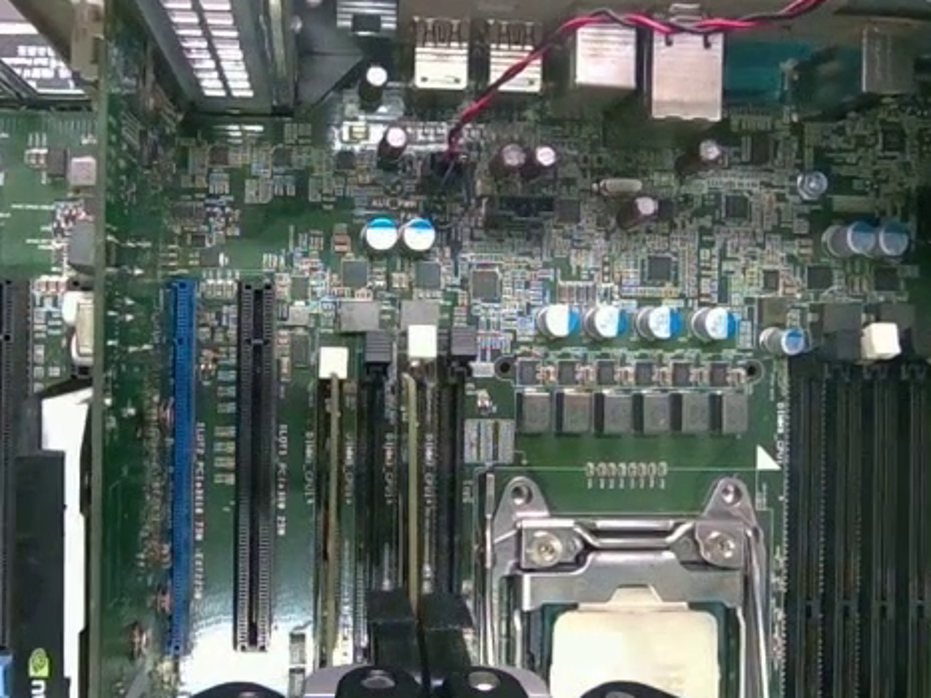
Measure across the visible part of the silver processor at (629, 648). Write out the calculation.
True size ≈ 4.3 cm
Edge pixels: (553, 648), (718, 648)
Size in the image = 718 − 553 = 165 px
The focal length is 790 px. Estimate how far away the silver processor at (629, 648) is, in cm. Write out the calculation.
Depth = focal length × true size ÷ size in the image = 790 × 4.3 ÷ 165 = 20.6 cm
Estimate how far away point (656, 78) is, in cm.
17.6
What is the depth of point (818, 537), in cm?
20.6
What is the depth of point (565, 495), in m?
0.204
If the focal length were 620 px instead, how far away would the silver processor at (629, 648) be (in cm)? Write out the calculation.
Depth = focal length × true size ÷ size in the image = 620 × 4.3 ÷ 165 = 16.2 cm
